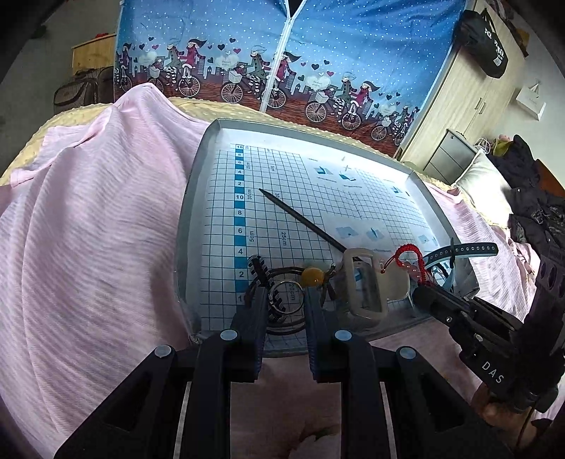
The actual distance between point x=442, y=113 and point x=290, y=106 is close to 34.9 inches.
Judging by eye, point x=271, y=263 is 6.7 inches from the camera.
Subtracting the depth of point x=147, y=288 from that of point x=423, y=97 gives 25.4 inches.
